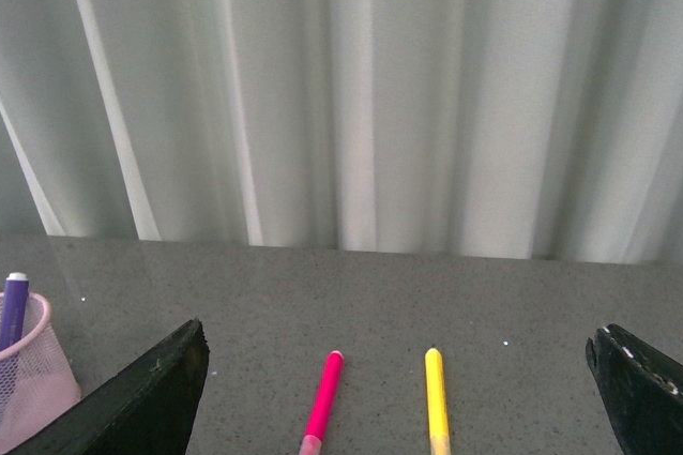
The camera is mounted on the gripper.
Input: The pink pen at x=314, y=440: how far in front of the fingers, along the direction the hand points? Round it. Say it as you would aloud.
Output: sixteen centimetres
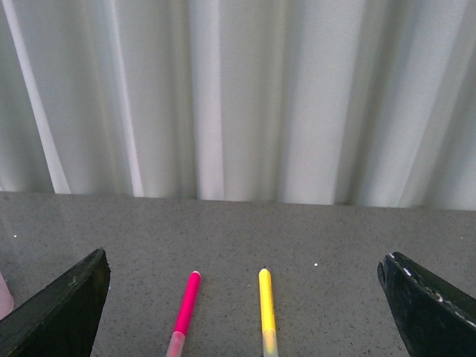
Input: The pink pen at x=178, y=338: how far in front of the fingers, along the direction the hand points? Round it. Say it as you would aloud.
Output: fifteen centimetres
